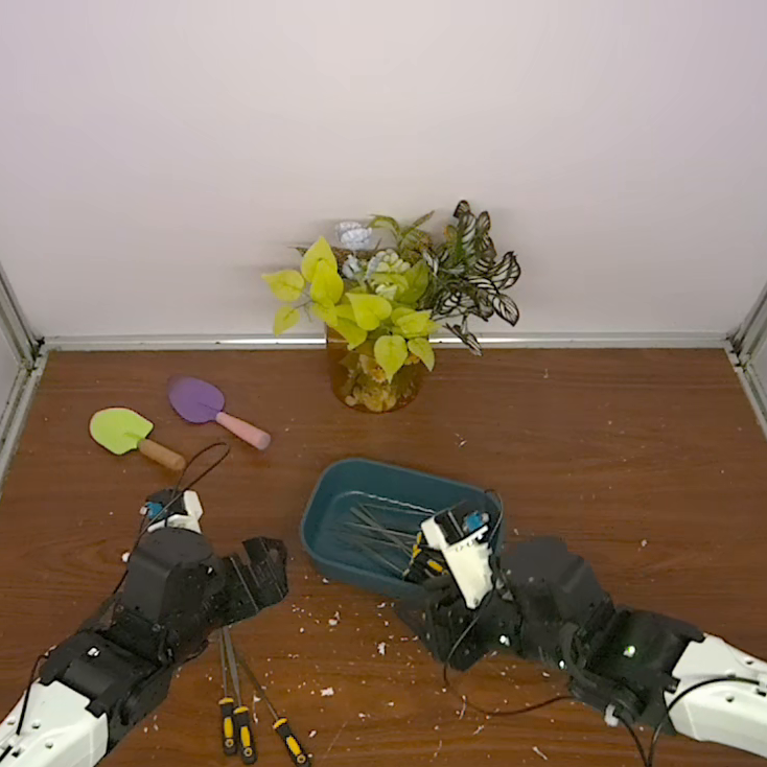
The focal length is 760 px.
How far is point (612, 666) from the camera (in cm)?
58.7
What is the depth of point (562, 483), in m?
1.077
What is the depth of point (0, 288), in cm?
115.6
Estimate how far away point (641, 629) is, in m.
0.606
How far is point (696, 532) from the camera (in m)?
1.024
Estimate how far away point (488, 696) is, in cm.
87.9
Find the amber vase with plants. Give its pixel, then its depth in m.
(387, 287), 1.038 m
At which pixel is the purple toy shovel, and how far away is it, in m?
(203, 404), 1.168 m
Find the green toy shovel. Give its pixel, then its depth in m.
(123, 433), 1.126 m
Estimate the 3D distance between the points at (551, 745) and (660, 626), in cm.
31.5
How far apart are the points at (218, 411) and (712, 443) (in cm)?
73.6
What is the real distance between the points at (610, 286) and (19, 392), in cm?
96.7
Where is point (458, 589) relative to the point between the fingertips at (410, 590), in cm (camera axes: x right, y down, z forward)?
3.7, -2.3, -9.1
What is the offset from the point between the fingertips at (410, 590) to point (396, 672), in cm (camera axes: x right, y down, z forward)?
-0.7, 11.9, 9.6
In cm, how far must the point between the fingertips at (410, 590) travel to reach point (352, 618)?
17.1
